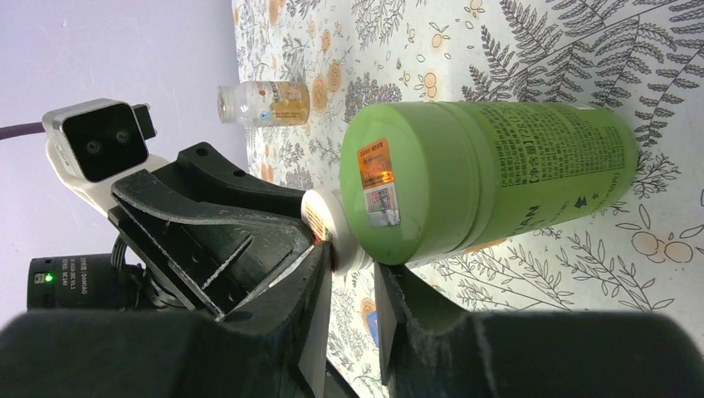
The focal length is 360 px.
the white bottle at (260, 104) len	9.8 cm
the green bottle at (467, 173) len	11.2 cm
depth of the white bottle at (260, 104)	38.6 cm
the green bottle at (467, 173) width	4.6 cm
